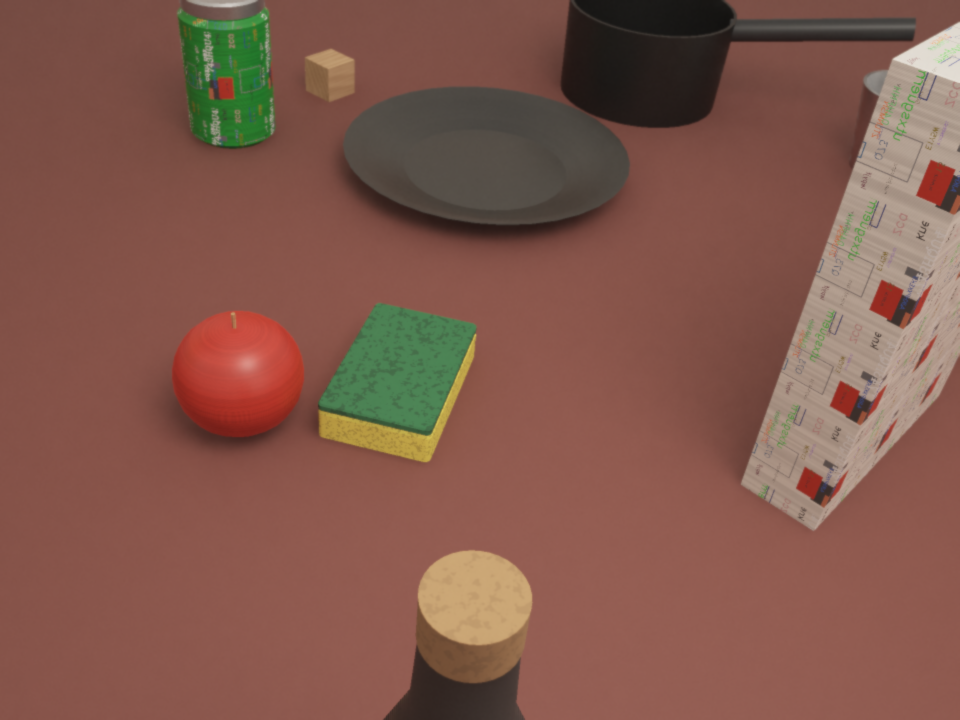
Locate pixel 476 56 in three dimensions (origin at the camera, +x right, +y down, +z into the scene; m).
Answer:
(-0.004, -0.339, 1.106)

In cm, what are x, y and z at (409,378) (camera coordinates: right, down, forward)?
(-4.5, 1.2, 63.1)

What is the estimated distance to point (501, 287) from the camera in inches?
30.20

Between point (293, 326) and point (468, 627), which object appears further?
point (293, 326)

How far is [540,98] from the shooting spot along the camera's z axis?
98.1 centimetres

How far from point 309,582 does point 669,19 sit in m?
0.80

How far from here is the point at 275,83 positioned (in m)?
1.01

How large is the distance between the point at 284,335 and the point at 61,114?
47.5 cm

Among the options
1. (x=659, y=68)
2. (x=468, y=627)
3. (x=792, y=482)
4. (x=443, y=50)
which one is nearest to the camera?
(x=468, y=627)

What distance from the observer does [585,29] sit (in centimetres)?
97.4

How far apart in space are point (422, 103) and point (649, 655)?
61.7 centimetres

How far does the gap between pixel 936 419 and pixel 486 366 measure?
0.31m

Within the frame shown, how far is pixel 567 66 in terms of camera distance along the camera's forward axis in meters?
1.02

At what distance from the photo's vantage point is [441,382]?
0.63m

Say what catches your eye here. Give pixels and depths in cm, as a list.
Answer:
- sponge (398, 382): 62.7 cm
- cube (330, 75): 97.4 cm

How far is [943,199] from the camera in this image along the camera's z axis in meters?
0.46

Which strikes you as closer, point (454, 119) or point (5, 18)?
point (454, 119)

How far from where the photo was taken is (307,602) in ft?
1.74
